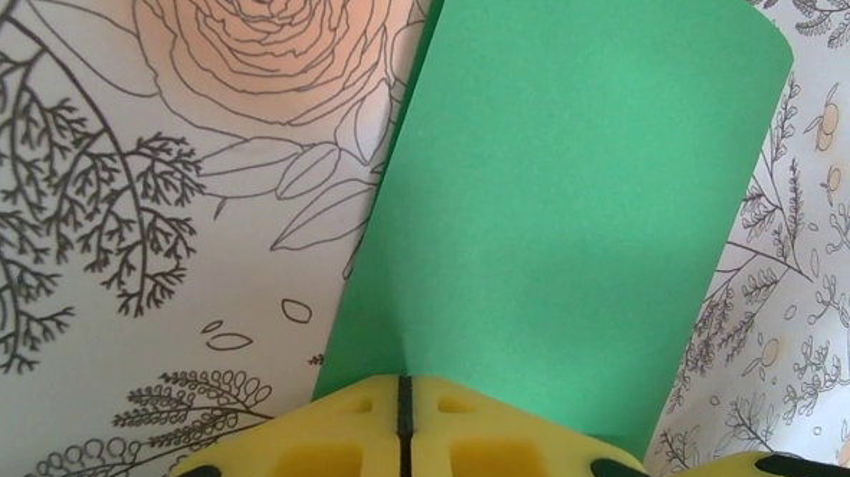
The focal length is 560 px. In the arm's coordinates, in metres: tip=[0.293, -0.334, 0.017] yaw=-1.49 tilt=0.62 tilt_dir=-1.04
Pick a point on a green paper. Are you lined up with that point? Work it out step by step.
Green paper: at (599, 86)
Where the gripper would land if lowered vertically: (399, 395)
Gap right in the picture ≈ 0.043 m
Gap up in the picture ≈ 0.052 m
Picture right, in the arm's axes = (cos(yaw), sin(yaw)) = (cos(-1.49), sin(-1.49)) = (0.081, -0.997)
Picture up, in the arm's axes = (-sin(yaw), cos(yaw)) = (0.997, 0.081)
Move = gap right × picture right + gap up × picture up = 0.043 × (0.081, -0.997) + 0.052 × (0.997, 0.081) = (0.055, -0.039) m
Goal = tip + move = (0.293, -0.334) + (0.055, -0.039) = (0.348, -0.373) m
Length of the move = √(0.055² + (-0.039)²) = 0.067 m
Lined up (within 0.02 m)? 0.067 ≥ 0.02, so no
